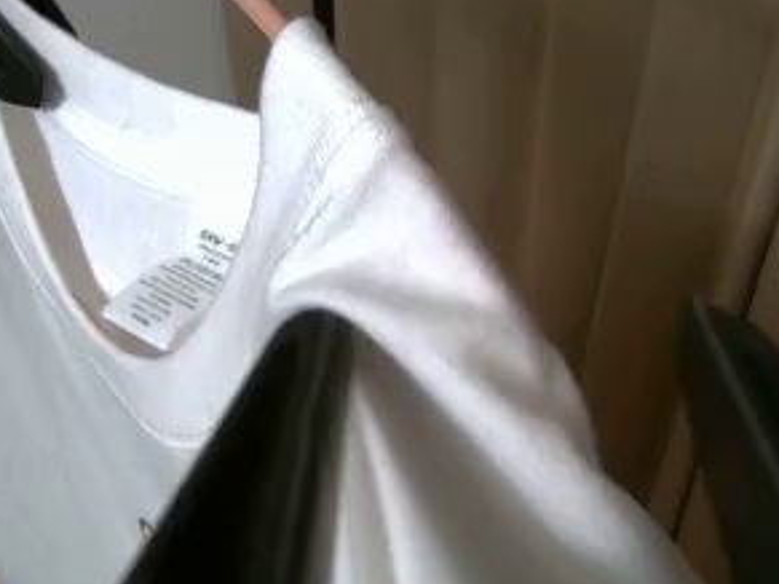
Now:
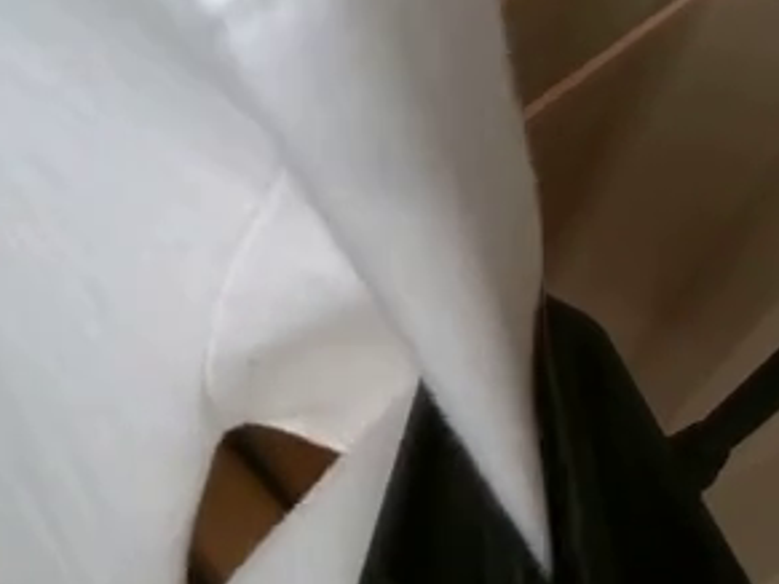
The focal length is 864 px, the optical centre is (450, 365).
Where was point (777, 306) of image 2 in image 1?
out of view
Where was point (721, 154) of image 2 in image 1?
out of view
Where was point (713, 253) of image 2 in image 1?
out of view
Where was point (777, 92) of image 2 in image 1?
out of view
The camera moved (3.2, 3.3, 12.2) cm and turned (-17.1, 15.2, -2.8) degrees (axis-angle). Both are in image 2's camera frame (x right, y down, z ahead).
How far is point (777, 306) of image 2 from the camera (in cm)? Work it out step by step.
Same point in image 1: out of view, so can't triangulate
Estimated depth: about 85.2 cm
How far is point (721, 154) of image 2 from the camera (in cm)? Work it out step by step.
Same point in image 1: out of view, so can't triangulate
Estimated depth: about 80.0 cm
